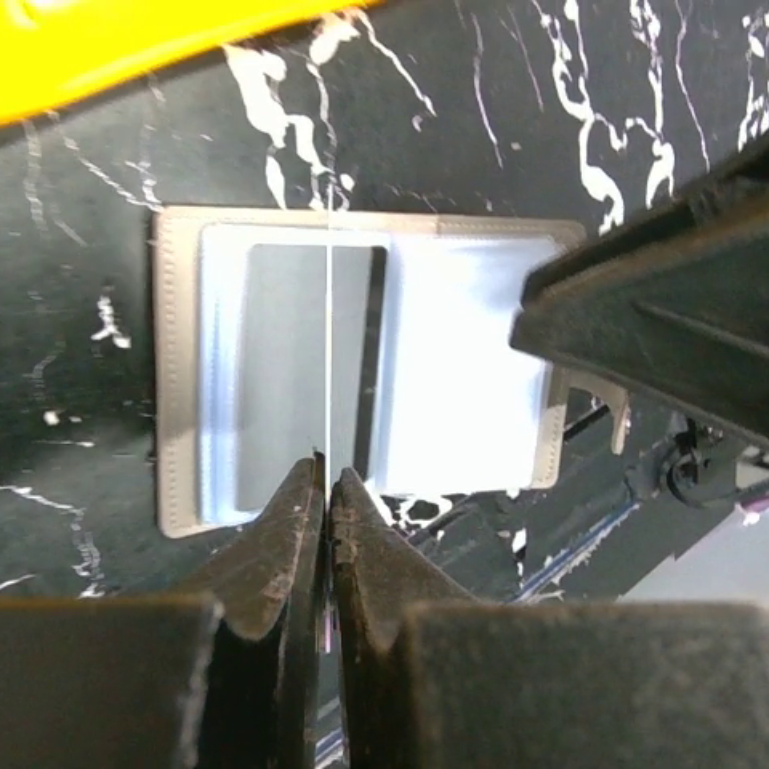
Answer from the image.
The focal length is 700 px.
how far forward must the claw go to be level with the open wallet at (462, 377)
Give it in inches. 3.4in
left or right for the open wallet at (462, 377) right
